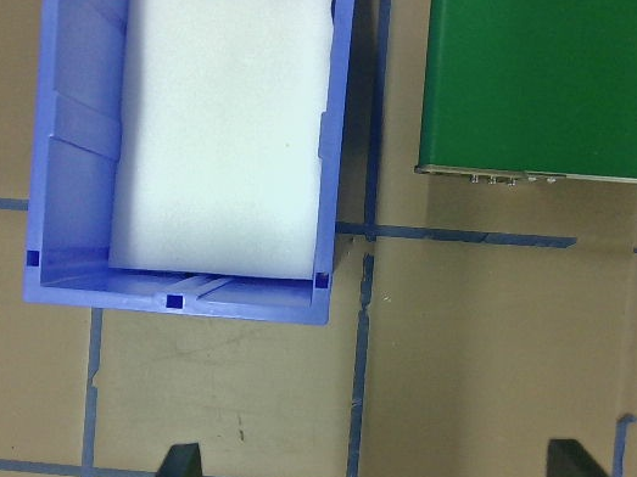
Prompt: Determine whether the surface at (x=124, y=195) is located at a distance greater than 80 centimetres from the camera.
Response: Nope

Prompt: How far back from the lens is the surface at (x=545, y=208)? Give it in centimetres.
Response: Around 50.0 centimetres.

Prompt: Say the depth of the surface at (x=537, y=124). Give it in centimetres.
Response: Around 43.1 centimetres.

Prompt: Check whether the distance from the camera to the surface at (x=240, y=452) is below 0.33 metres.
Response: Nope

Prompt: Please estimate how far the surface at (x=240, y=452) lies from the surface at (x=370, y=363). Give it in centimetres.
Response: roughly 14.4 centimetres

